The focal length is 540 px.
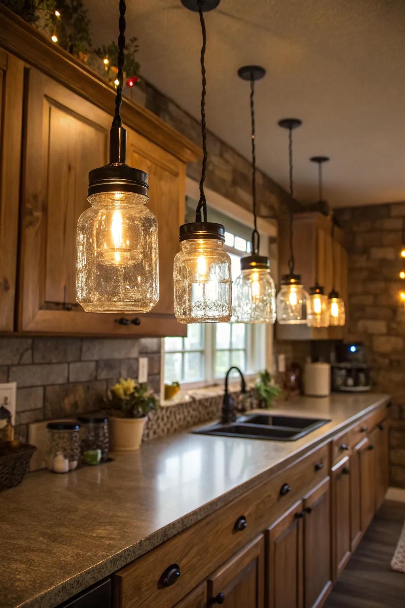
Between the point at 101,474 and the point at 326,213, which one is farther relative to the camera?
the point at 326,213

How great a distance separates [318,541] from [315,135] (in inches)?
96.9

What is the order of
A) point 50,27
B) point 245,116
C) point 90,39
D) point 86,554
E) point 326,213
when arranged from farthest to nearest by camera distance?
point 326,213 > point 245,116 > point 90,39 > point 50,27 > point 86,554

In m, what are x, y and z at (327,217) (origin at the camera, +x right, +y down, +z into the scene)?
(1.13, -0.78, 4.86)

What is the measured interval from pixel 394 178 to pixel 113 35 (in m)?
2.95

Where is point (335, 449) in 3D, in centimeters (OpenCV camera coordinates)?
(78, 85, 313)

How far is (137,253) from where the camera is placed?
941mm

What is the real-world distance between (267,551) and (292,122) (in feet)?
7.97

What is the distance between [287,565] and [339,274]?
3.29 metres

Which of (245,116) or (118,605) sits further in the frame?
(245,116)

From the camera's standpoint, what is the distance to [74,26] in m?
2.11

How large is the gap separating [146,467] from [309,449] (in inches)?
36.4

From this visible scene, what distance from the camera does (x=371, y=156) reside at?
399 centimetres

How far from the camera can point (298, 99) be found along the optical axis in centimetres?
299

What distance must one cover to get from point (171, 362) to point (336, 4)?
206cm

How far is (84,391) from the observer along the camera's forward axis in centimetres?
229

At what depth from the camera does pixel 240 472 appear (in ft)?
6.56

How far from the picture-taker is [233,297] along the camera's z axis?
1815 mm

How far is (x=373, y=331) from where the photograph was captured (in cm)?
539

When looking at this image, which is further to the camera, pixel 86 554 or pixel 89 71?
pixel 89 71

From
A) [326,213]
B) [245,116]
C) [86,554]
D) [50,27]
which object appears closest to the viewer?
[86,554]

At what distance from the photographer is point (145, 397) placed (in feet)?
7.65

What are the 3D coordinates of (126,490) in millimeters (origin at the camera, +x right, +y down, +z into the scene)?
(-243, 596, 1720)
